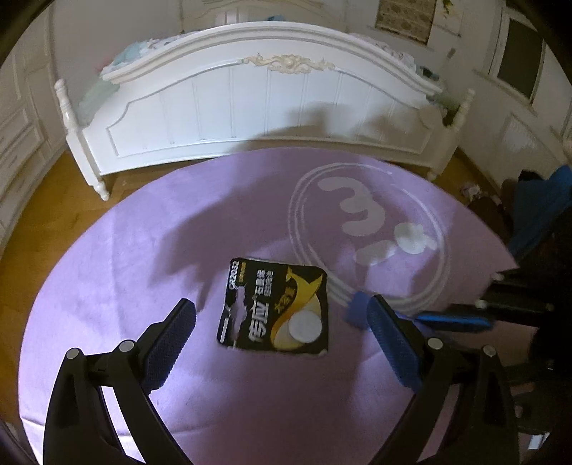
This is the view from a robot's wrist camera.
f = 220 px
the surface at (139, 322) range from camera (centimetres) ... 10.8
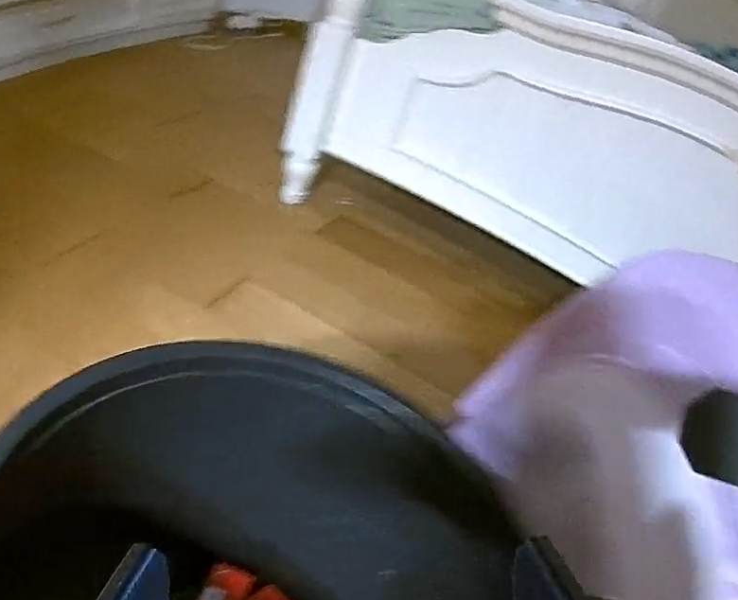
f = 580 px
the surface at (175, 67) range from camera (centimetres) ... 192.3
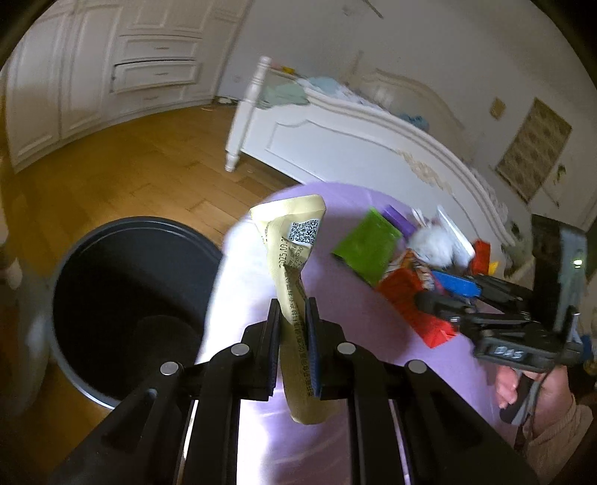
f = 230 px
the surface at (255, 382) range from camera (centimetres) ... 6.7
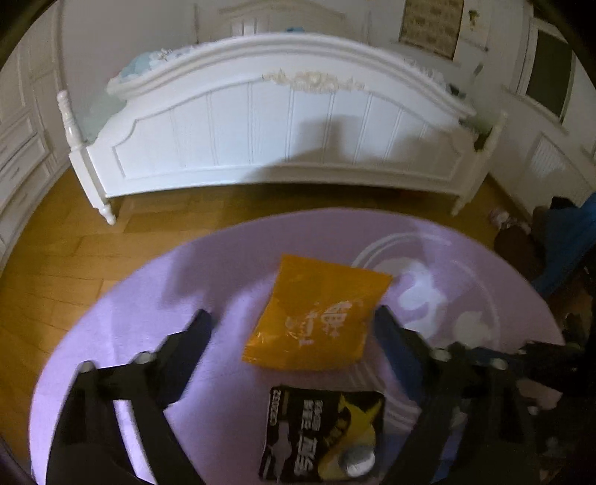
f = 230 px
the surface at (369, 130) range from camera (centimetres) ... 74.1
